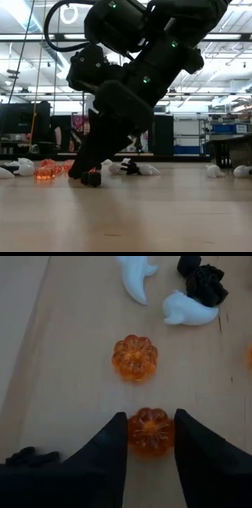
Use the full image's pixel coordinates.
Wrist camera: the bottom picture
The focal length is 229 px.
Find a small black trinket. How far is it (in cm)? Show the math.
Pixel: (30, 457)
Edge pixels: (10, 456), (59, 456)
Apparent size = 59 − 10 = 49 px
Real size ≈ 2.0 cm
Depth = focal length × real size ÷ apparent size = 229 × 2.0 ÷ 49 = 9.3 cm
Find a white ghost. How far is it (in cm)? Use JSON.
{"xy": [186, 309], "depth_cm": 11.6}
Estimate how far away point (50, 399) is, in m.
0.112
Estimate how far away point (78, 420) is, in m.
0.109
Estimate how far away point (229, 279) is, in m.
0.131
